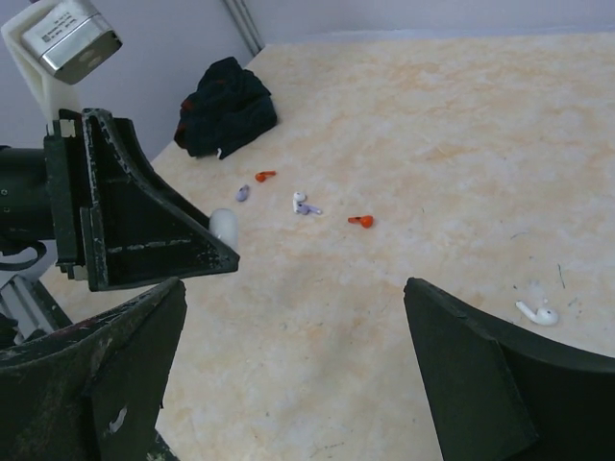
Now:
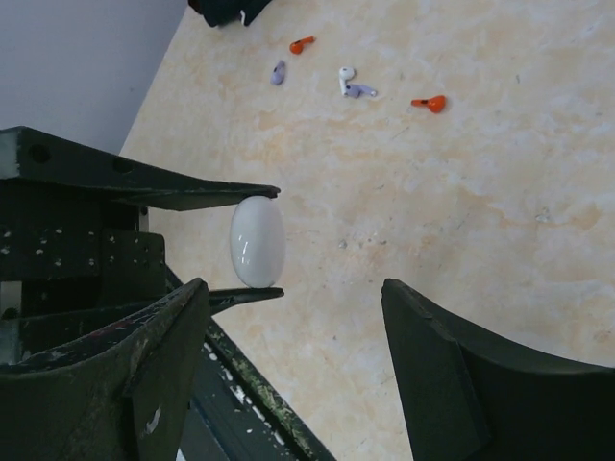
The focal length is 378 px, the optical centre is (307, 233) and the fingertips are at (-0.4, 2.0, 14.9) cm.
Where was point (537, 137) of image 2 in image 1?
[438, 247]
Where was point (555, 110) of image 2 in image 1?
[448, 230]
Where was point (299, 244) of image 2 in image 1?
[242, 327]
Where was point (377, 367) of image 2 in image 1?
[307, 440]
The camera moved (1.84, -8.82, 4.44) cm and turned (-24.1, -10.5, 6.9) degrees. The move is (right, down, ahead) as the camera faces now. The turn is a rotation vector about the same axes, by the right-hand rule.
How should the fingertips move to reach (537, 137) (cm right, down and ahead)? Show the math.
Same point in image 1: (438, 247)
Lens distortion: small
Corrected for the turn = (438, 247) rotated by (24.1, 10.5, -6.9) degrees = (530, 49)
Parallax in y = 49 - 137 = -88 px
Pixels from centre = 49 - 233 = -184 px
Depth = (focal length * move down - pixels from centre * move ahead) / parallax = (378 * (-8.82) - (-184) * 4.44) / (-88) = (-3333.96 - (-816.96)) / (-88) = -2517 / (-88) = 28.6 cm
Right of the camera: about 17.7 cm
Down from the camera: about -7.3 cm
From the fingertips = (right, down, depth) - fingertips = (17.7, -7.3, 28.6) - (-0.4, 2.0, 14.9) = (18.1, -9.3, 13.7) cm
Between the fingers? no
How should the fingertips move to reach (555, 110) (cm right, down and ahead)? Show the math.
Same point in image 1: (448, 230)
Lens distortion: small
Corrected for the turn = (448, 230) rotated by (24.1, 10.5, -6.9) degrees = (545, 24)
Parallax in y = 24 - 110 = -86 px
Pixels from centre = 24 - 233 = -209 px
Depth = (focal length * move down - pixels from centre * move ahead) / parallax = (378 * (-8.82) - (-209) * 4.44) / (-86) = (-3333.96 - (-927.96)) / (-86) = -2406 / (-86) = 28.0 cm
Right of the camera: about 18.7 cm
Down from the camera: about -9.2 cm
From the fingertips = (right, down, depth) - fingertips = (18.7, -9.2, 28.0) - (-0.4, 2.0, 14.9) = (19.1, -11.2, 13.1) cm
Between the fingers? no
